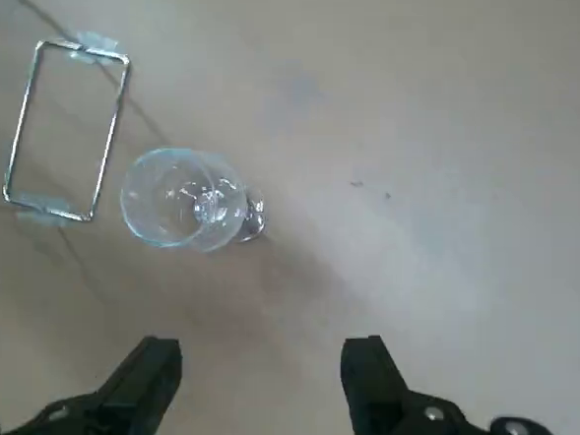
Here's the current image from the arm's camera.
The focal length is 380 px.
**Tell me how far into the scene the surface at (489, 333) sits, measured from the camera. No need to be exact.**
It's roughly 405mm from the lens.

**Camera distance of the surface at (42, 178)? No need to be exact.**
Maybe 454mm.

**please estimate depth for the surface at (115, 328)
No need to be exact.**
Looks like 443mm.

**camera to the surface at (241, 173) distance pls
No need to be exact.**
Close to 435mm.

**Measure how far the surface at (115, 328) and the surface at (6, 381) are from each other. No need to be exact.**
Somewhere around 155mm.

